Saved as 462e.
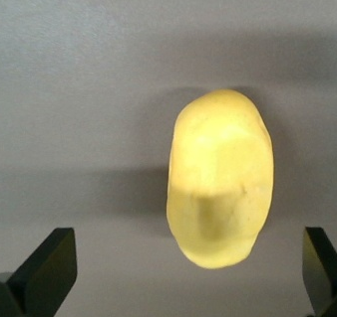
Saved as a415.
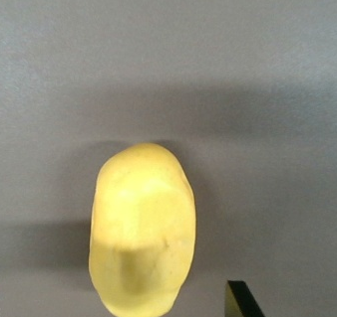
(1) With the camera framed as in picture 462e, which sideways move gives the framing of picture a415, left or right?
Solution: Right.
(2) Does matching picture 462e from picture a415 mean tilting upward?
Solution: No.
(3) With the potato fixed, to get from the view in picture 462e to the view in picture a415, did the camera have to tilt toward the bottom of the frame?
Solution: No.
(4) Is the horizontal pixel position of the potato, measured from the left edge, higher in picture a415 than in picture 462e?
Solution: No.
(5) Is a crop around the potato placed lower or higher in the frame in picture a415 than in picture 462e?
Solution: Lower.
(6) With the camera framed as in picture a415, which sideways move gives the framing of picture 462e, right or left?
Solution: Left.
